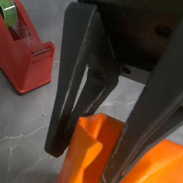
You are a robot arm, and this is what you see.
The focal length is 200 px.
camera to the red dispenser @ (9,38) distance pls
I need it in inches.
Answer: 10.2 inches
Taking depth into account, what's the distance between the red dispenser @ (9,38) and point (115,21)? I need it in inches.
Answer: 7.3 inches
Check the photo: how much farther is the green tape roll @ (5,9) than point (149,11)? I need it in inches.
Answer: 6.3 inches
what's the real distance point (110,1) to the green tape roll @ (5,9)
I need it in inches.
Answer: 8.1 inches
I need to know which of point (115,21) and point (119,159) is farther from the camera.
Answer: point (115,21)
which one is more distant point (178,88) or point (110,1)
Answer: point (110,1)
